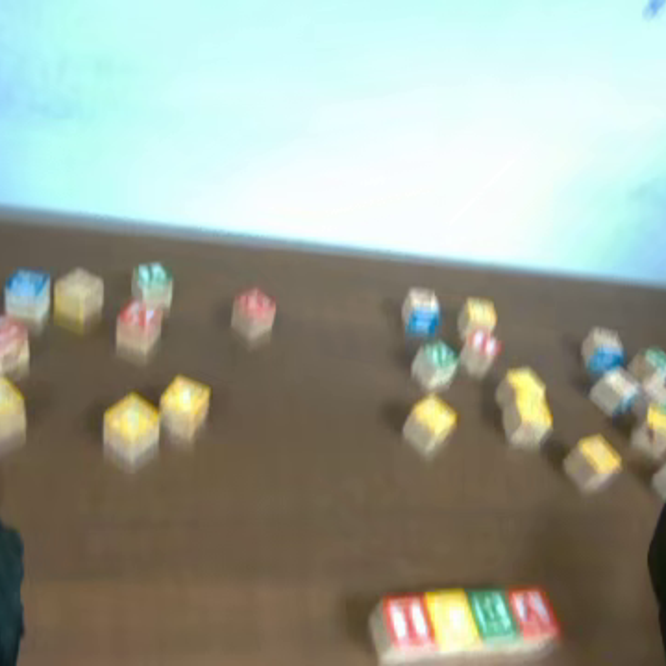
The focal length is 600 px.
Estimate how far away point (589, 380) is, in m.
0.666
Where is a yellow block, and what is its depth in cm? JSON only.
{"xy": [450, 611], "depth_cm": 40.0}
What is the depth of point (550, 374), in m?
0.659
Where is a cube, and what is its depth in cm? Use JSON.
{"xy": [594, 461], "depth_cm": 53.8}
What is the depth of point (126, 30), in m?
0.561
